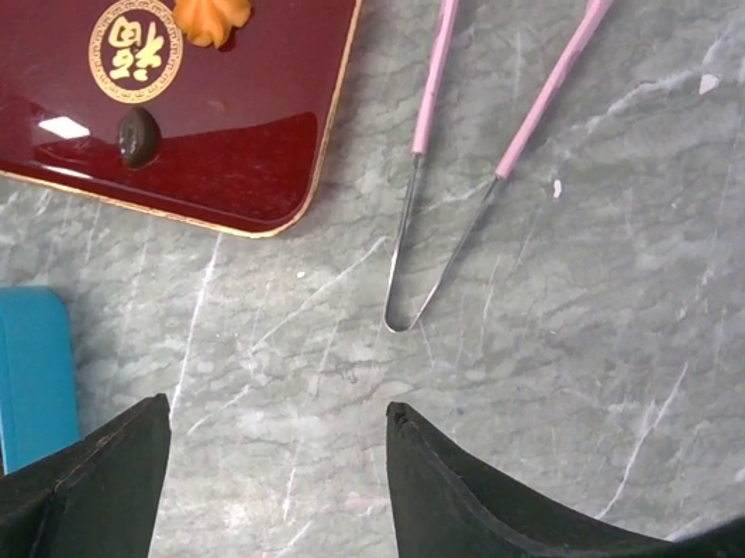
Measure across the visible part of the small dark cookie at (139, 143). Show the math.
Real size ≈ 2.9 cm
Edges: (131, 109), (145, 164)
Apparent size = √((145 − 131)² + (164 − 109)²) = 57 px
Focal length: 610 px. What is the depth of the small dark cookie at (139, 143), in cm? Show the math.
Distance from the camera = focal length × real size ÷ apparent size = 610 × 2.9 ÷ 57 = 31.0 cm
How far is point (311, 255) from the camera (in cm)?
31.6
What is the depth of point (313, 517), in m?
0.329
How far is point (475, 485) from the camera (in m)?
0.090
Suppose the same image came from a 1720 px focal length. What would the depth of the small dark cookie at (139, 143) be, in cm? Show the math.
Distance from the camera = focal length × real size ÷ apparent size = 1720 × 2.9 ÷ 57 = 87.5 cm
